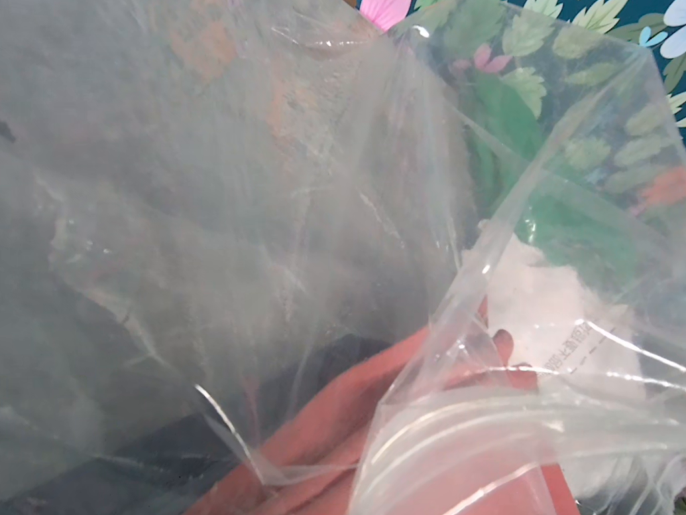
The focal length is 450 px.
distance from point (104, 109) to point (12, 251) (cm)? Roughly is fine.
7 cm
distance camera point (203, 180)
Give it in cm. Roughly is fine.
22 cm
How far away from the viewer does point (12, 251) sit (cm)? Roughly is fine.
16 cm
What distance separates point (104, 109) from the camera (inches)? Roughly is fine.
8 in
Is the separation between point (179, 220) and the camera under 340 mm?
yes
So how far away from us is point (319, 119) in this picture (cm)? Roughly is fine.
30 cm
